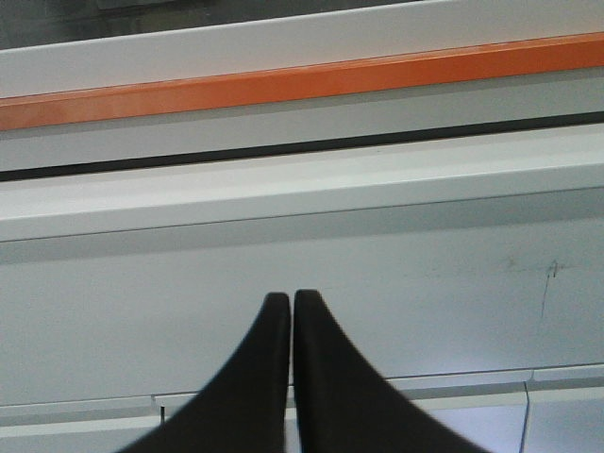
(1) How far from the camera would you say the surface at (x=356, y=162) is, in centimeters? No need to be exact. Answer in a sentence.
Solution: In camera coordinates, the surface at (x=356, y=162) has a depth of 35 cm.
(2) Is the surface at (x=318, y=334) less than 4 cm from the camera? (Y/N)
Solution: N
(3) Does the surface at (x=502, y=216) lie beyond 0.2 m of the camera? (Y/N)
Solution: Y
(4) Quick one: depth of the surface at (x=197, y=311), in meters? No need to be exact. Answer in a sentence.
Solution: The distance from the camera to the surface at (x=197, y=311) is 0.39 m.
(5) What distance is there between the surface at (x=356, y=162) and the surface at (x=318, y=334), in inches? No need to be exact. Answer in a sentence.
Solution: From the surface at (x=356, y=162) to the surface at (x=318, y=334) it is 10 in.
